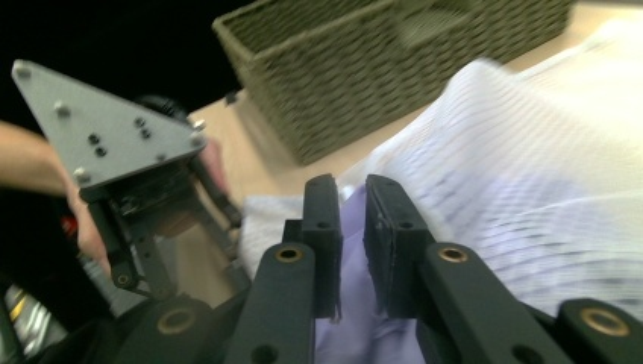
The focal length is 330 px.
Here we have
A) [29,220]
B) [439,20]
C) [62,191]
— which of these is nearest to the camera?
[62,191]

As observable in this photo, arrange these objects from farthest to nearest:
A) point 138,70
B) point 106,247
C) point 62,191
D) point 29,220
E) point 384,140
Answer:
point 138,70 → point 29,220 → point 384,140 → point 62,191 → point 106,247

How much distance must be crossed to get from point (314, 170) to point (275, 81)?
0.320ft

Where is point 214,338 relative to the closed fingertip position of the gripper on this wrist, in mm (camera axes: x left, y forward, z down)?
(26, -58, 18)

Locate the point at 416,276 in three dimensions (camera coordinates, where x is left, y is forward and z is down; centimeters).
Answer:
(-2.2, 7.4, 2.1)

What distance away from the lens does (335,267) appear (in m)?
0.077

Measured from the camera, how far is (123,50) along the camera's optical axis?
1018 mm

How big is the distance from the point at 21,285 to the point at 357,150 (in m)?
0.447

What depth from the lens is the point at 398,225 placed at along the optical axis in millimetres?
77

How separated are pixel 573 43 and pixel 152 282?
1.586 ft

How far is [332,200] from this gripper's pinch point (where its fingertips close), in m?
0.021

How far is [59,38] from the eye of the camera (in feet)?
3.156

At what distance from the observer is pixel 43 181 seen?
0.899 ft

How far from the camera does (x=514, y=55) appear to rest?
38.5 cm

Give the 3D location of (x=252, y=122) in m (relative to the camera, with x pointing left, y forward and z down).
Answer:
(0.097, 0.471, -0.086)

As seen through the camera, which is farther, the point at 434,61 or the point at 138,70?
the point at 138,70

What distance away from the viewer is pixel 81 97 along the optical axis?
0.155 metres

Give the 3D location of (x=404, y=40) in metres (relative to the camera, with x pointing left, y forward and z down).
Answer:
(-0.084, 0.327, -0.142)

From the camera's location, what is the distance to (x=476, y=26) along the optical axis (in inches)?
13.73

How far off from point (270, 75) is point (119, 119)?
16.3 cm

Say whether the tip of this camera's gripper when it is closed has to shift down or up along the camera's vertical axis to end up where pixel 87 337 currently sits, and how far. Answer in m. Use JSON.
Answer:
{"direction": "down", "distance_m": 0.126}

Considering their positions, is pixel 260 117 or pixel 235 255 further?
pixel 260 117

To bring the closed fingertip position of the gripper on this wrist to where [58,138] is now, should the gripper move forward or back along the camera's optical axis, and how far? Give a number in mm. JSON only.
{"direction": "forward", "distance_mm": 36}

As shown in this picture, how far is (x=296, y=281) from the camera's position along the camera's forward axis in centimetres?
6.2

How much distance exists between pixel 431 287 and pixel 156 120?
15.1 cm

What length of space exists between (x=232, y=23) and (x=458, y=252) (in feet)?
1.690

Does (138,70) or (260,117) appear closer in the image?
(260,117)
